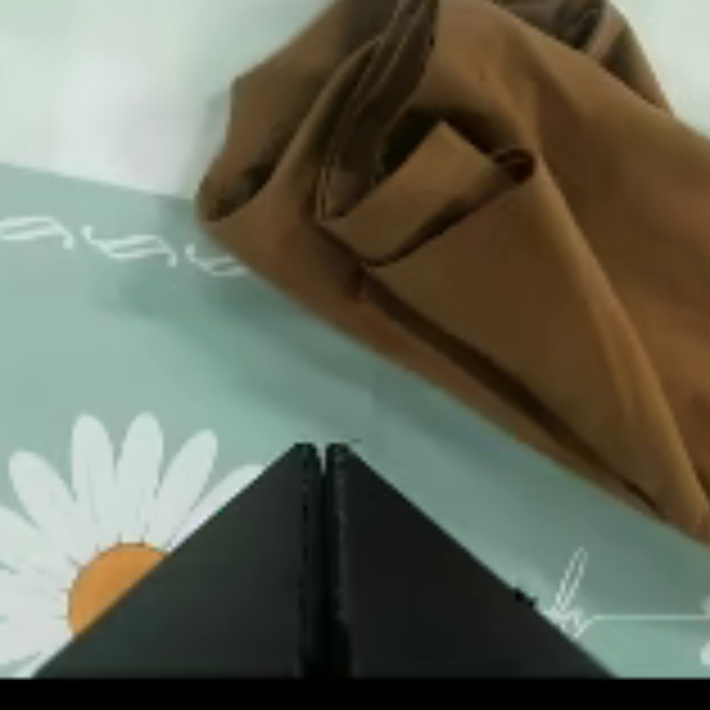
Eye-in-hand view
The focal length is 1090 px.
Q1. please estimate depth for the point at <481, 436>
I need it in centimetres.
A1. Around 40.8 centimetres

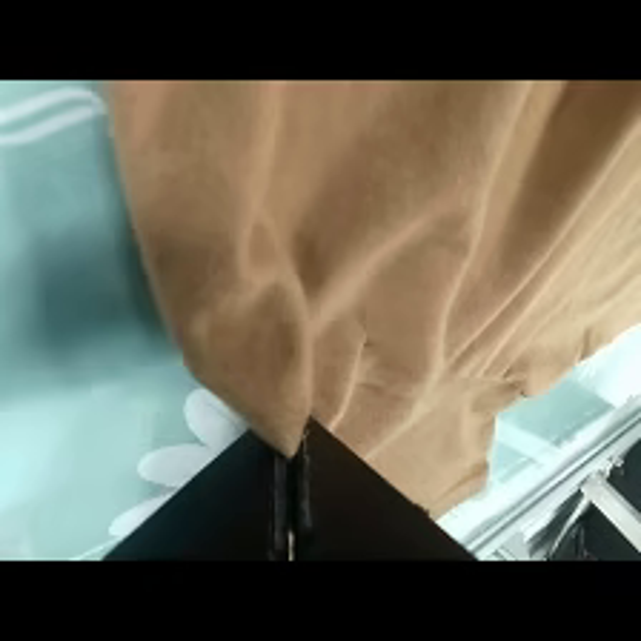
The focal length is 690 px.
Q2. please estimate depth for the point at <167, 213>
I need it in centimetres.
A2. Around 13.5 centimetres

